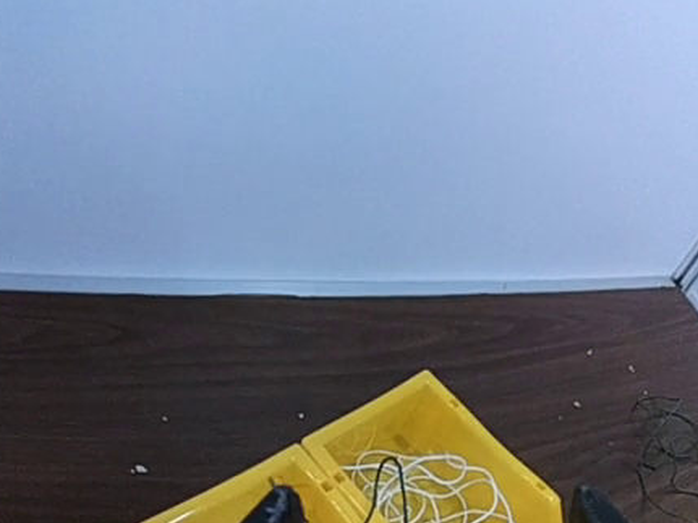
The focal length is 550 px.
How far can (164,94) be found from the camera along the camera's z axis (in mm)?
402

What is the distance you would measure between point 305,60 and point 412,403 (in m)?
0.277

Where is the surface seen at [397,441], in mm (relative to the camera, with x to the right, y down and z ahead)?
(37, 147, 428)

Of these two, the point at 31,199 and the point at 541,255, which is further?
the point at 541,255

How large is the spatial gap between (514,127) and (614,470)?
0.351m

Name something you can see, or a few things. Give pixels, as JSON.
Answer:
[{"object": "white cable", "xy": [447, 517]}]

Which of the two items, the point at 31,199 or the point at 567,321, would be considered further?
the point at 567,321

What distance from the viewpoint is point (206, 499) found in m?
0.291

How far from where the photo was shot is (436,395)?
390 mm

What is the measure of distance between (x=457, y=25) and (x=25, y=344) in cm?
45.3

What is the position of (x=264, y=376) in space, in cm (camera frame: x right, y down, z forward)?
(-7.3, 9.8, 46.0)

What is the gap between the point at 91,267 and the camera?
49.8 centimetres

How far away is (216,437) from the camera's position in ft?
1.330

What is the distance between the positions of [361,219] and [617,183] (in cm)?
31.3

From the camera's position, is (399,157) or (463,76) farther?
(399,157)

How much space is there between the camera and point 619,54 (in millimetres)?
460

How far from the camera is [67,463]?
353 millimetres

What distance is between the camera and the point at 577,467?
451 mm
